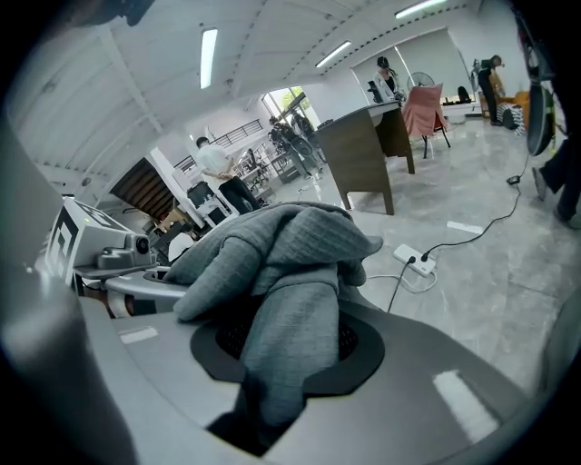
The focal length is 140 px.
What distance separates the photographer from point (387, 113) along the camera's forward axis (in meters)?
0.892

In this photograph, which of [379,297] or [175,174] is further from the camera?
[175,174]

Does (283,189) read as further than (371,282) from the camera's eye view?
Yes

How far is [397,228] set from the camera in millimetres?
775

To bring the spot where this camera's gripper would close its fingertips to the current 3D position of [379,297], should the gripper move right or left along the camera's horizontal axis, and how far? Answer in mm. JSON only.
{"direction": "right", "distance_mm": 418}

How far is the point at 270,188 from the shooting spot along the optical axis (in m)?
3.225

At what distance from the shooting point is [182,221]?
2511mm

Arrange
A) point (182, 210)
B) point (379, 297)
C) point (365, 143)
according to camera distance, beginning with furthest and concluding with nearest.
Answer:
point (182, 210), point (365, 143), point (379, 297)

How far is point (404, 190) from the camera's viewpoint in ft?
3.271

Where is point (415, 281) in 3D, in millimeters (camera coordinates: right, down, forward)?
(576, 256, 488)

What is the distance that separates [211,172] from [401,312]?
7.359ft

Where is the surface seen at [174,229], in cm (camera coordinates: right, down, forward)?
(-219.3, 3.8, 210.7)

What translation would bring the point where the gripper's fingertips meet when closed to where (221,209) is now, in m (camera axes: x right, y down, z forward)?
(-1.389, -0.407, 2.402)

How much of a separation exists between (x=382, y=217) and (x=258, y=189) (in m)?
3.011

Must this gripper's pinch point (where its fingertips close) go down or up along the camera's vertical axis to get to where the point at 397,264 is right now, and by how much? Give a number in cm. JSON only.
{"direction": "down", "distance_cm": 14.5}

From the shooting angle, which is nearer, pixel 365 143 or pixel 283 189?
pixel 365 143

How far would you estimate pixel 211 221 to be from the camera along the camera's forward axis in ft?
8.045

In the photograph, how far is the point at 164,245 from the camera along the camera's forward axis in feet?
7.086

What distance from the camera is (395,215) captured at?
86.2 cm

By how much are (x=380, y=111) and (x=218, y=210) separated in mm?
2765

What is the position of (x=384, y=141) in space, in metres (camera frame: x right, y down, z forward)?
(0.939, -0.876, 1.103)

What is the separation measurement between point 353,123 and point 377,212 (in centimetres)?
67.5

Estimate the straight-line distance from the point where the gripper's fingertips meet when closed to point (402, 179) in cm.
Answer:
161.1

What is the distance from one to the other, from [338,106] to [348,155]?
505.4 centimetres

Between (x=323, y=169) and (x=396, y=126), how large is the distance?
6.687 feet

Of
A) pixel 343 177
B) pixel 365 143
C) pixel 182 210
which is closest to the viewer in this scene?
pixel 365 143

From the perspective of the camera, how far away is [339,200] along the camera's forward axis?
1468 mm
